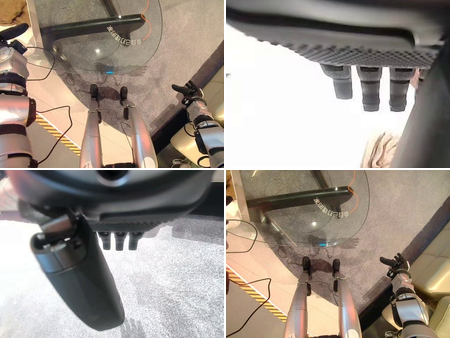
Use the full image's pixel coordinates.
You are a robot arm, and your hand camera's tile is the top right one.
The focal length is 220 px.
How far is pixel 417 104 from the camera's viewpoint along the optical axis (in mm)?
70

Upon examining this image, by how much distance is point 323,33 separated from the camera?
0.220 ft

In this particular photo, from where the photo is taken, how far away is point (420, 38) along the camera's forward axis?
6.2cm

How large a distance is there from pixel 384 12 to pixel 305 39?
26mm

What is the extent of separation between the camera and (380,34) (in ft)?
0.207

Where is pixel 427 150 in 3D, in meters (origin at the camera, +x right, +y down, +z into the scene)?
(0.026, 0.020, 0.061)

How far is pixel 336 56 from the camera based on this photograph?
0.269 ft

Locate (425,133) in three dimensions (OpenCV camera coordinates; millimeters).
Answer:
(26, 14, 63)

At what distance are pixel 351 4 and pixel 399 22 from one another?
0.012 m

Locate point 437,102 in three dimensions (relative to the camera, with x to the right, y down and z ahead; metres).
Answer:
(0.027, 0.005, 0.059)

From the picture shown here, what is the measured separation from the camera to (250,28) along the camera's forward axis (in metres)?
0.070

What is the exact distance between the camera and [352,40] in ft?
0.225

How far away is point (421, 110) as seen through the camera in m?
0.066

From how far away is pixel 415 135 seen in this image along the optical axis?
0.221 ft
